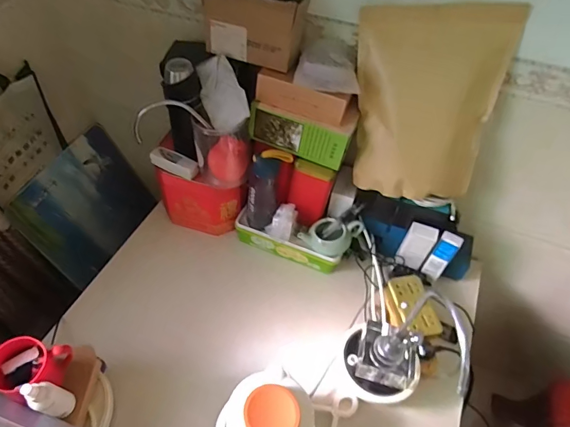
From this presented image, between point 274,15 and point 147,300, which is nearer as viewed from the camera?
point 274,15

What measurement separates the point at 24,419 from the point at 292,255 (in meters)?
0.576

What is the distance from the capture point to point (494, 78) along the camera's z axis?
684 mm

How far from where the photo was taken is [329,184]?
84.7cm

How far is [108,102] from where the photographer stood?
117.0cm

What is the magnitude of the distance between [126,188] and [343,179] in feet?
2.379

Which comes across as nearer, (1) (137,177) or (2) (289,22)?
(2) (289,22)

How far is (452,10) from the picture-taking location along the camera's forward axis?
65.4 cm

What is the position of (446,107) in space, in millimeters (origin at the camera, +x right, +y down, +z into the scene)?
(266, -177, 708)

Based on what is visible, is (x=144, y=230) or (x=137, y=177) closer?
(x=144, y=230)

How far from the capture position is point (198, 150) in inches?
32.12

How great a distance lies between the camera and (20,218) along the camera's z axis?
972 mm

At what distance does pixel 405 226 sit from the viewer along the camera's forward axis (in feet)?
2.915

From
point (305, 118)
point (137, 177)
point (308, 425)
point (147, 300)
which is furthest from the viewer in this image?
point (137, 177)

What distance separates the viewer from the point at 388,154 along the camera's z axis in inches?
30.51

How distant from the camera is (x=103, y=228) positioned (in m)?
1.199

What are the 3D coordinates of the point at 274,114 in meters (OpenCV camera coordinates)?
(-0.023, -0.190, 0.788)

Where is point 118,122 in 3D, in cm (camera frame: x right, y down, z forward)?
(-51.7, -28.3, 122.2)

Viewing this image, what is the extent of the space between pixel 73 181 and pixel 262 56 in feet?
2.262

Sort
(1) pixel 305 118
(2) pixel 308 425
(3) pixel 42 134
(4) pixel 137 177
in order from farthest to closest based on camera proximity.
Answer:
(4) pixel 137 177
(3) pixel 42 134
(1) pixel 305 118
(2) pixel 308 425

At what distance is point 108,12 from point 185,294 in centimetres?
77.2

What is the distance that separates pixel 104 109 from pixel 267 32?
674 mm

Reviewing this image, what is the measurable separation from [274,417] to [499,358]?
98.5 centimetres
